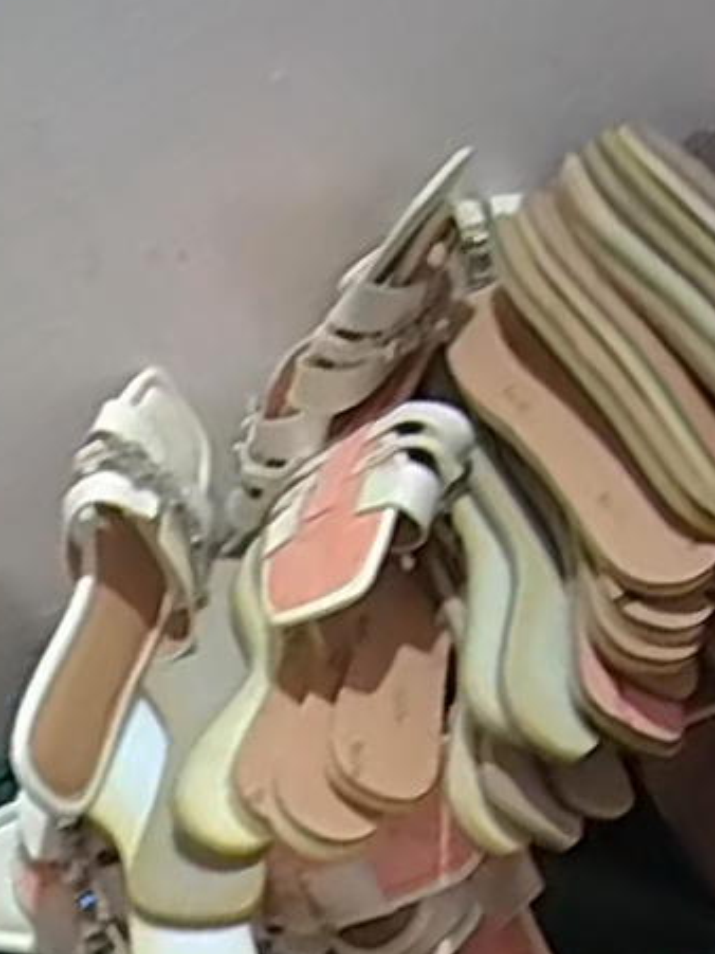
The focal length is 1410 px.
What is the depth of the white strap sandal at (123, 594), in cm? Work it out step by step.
Opposite edges: (169, 378), (67, 822)
Actual span ≈ 22.7 cm
Apparent span = √((169 - 67)² + (822 - 378)²) = 456 px
Distance from the camera = focal length × actual span / apparent span = 1410 × 22.7 / 456 = 70.2 cm
